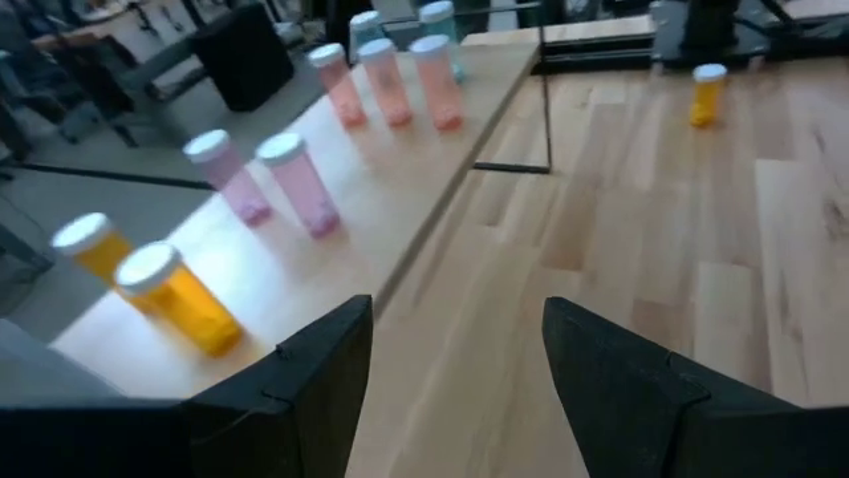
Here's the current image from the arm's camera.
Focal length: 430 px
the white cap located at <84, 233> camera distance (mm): 225
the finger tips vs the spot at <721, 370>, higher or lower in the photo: higher
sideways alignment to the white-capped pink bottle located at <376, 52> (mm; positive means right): -49
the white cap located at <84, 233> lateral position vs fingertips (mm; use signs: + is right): -192
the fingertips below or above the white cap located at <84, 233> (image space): below
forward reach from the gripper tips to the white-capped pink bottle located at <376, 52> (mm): 248
